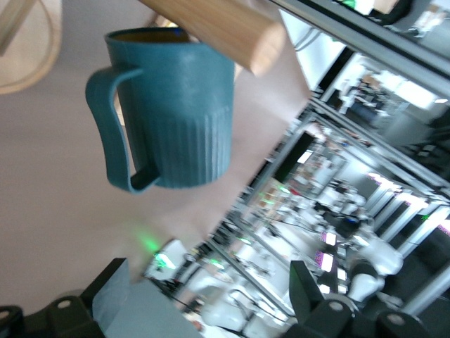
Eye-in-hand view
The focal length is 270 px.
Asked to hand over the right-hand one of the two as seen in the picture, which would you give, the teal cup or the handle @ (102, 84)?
The teal cup

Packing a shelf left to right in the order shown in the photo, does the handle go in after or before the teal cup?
Before

